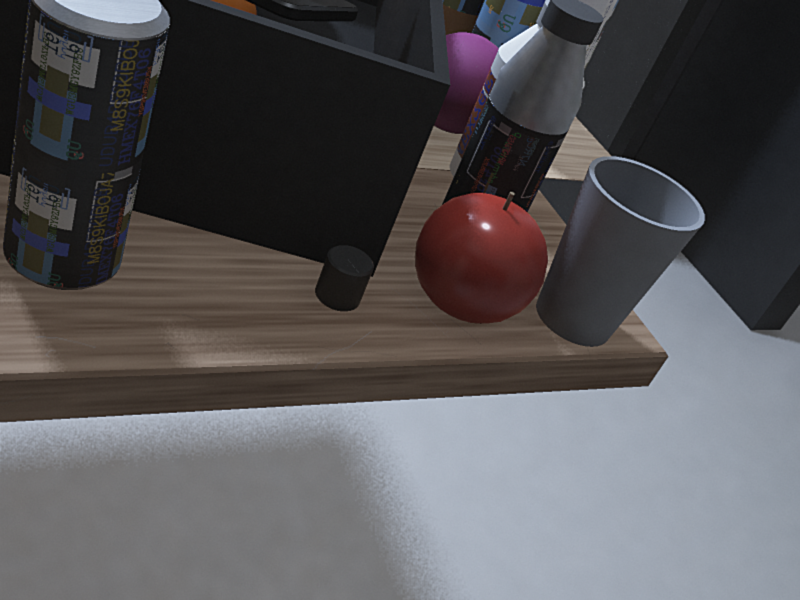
Quick check: how far is the can near [80, 136] from the cup near [614, 248]? -> The cup near [614, 248] lies at a distance from the can near [80, 136] of about 267 mm.
depth from camera for the spot at pixel [762, 375] -> The spot at pixel [762, 375] sits 2113 mm from the camera.
What's the depth of the can near [80, 136] in this frame? -> The distance from the camera to the can near [80, 136] comes out to 382 mm.
Of the bottle near [529, 108] and the spot at pixel [80, 101], is the latter farther from the camera? True or false? -> False.
